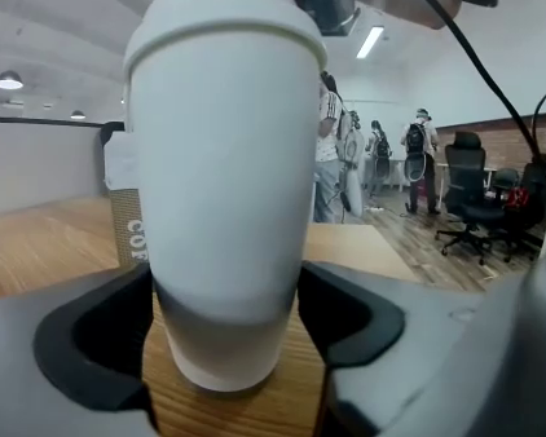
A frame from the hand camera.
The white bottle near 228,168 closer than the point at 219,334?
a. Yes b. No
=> a
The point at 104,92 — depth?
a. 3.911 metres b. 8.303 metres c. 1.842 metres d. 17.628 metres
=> a
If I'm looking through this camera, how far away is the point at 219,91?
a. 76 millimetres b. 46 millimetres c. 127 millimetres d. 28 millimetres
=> b
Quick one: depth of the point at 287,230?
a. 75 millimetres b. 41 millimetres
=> a
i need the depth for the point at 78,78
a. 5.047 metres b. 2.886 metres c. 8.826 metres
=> b
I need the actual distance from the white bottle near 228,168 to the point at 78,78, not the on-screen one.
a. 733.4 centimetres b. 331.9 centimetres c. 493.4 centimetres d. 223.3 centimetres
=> a
